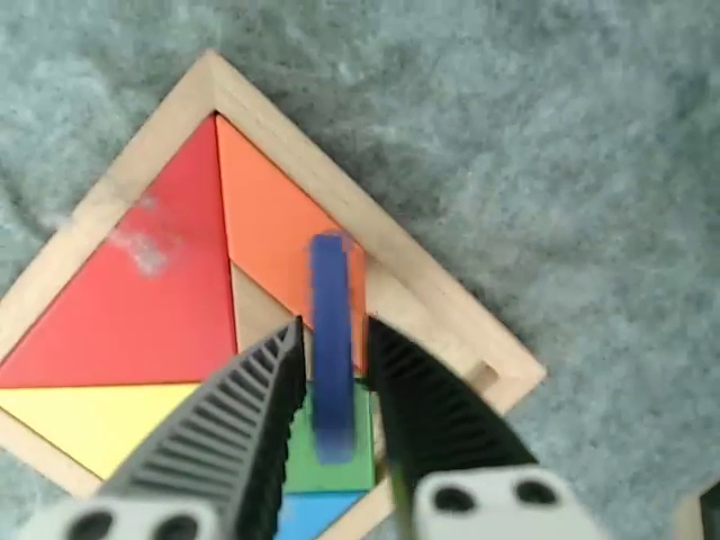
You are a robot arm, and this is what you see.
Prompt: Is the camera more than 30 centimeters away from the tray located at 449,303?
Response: Nope.

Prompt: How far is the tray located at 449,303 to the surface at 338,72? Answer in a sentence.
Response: distance from the tray located at 449,303 to the surface at 338,72 is roughly 6.6 centimeters

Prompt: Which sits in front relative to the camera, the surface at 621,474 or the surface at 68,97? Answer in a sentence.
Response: From the camera's viewpoint, the closer of the surface at 621,474 and the surface at 68,97 is the surface at 68,97.

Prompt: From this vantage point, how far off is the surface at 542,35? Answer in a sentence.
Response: Relative to the camera, the surface at 542,35 sits at a depth of 12.7 centimeters.

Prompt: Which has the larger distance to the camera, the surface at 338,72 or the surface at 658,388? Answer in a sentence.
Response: Ranking the surface at 338,72 and the surface at 658,388 by depth, the farther comes out as the surface at 658,388.

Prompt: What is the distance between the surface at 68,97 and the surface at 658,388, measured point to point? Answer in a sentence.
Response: A straight line from the surface at 68,97 to the surface at 658,388 would be 18.3 centimeters long.

